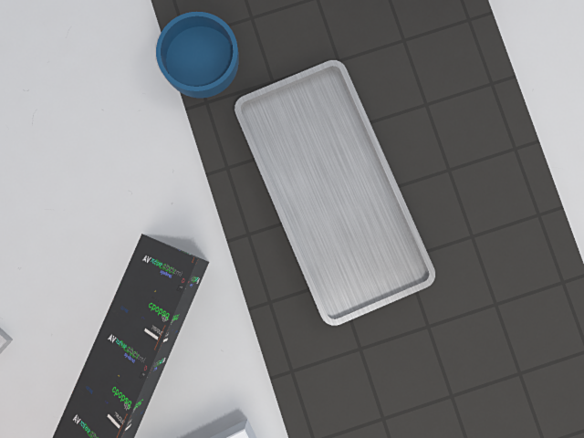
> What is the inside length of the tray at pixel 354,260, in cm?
15.0
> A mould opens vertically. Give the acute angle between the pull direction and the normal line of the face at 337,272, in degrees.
0
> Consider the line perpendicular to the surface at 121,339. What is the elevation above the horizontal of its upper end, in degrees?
41
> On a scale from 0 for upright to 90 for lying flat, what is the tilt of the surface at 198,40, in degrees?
90
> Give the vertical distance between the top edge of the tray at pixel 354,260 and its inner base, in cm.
0.8
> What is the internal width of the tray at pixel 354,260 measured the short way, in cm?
6.9
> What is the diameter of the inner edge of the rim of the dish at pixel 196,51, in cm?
4.6
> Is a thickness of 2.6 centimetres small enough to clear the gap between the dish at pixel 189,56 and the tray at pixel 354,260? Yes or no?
No
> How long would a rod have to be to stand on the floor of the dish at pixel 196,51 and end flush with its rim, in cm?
1.6
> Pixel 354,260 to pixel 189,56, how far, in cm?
17.3
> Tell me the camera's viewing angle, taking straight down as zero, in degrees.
5
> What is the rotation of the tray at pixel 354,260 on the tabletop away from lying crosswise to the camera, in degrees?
67
